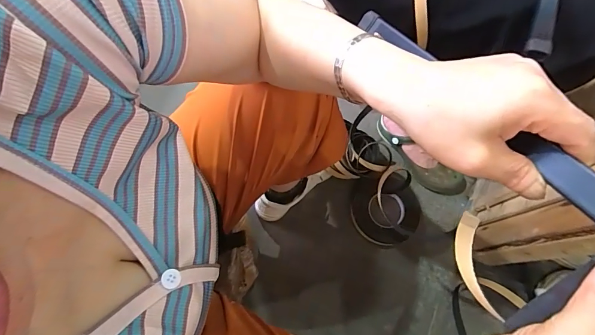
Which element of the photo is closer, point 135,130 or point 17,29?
point 17,29

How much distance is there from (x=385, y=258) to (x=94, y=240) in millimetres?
643

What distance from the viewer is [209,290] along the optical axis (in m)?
0.299

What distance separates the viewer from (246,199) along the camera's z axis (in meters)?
0.507

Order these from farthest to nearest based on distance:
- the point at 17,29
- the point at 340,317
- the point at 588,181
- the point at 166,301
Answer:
1. the point at 340,317
2. the point at 166,301
3. the point at 588,181
4. the point at 17,29

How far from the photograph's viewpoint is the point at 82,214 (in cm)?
22.7

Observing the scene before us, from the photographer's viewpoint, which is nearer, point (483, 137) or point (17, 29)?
point (17, 29)

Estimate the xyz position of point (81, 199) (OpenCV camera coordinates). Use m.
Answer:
(-0.135, 0.020, 0.220)

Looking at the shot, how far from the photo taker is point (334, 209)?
788mm

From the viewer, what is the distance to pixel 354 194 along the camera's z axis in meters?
0.788

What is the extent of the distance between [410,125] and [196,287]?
205 mm

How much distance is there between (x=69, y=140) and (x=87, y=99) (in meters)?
0.029

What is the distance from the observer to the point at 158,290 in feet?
0.869

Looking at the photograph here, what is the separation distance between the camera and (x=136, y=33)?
8.26 inches

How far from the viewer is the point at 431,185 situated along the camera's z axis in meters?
0.794

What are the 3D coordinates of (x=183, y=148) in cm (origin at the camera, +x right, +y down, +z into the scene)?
(-9.3, -1.6, 28.6)

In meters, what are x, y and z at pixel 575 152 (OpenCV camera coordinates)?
(0.156, -0.009, 0.198)

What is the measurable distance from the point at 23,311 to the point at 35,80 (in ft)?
0.403

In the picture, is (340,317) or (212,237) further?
(340,317)

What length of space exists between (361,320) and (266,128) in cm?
49.0

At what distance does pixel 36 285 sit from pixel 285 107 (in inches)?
11.55

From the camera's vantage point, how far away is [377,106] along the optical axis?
9.13 inches

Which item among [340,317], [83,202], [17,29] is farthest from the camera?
[340,317]
